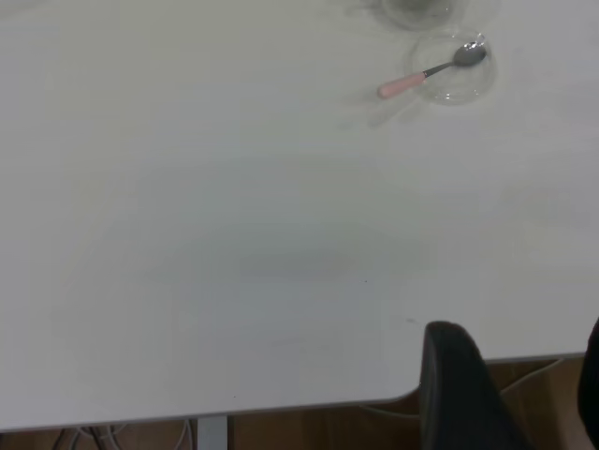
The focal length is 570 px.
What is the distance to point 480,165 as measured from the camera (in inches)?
21.36

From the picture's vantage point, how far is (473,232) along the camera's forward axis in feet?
1.685

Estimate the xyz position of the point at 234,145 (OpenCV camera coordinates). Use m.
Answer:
(-0.069, -0.083, 0.557)

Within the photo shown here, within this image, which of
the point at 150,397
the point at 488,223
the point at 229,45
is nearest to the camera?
the point at 150,397

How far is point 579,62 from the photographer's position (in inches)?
23.15

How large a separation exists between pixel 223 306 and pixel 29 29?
38.5cm

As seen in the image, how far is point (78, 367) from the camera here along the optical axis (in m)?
0.470

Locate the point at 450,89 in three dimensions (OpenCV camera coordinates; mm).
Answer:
(145, -143, 578)

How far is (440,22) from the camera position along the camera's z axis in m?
0.615

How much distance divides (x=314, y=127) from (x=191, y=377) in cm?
26.2

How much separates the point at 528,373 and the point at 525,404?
0.075 m

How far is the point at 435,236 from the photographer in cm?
51.3

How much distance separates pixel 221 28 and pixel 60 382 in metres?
0.388

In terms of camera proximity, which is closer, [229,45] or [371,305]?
[371,305]

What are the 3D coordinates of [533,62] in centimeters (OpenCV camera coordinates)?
(23.3, -17.3, 59.0)

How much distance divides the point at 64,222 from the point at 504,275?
15.53 inches

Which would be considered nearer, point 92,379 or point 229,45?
point 92,379

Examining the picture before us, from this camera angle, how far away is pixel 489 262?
0.502 meters

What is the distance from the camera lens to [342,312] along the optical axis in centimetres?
48.5

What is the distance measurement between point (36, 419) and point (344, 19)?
484 mm

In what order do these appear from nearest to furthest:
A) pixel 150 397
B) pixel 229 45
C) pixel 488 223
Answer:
pixel 150 397 < pixel 488 223 < pixel 229 45

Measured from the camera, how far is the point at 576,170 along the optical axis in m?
0.538

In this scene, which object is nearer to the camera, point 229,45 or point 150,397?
point 150,397
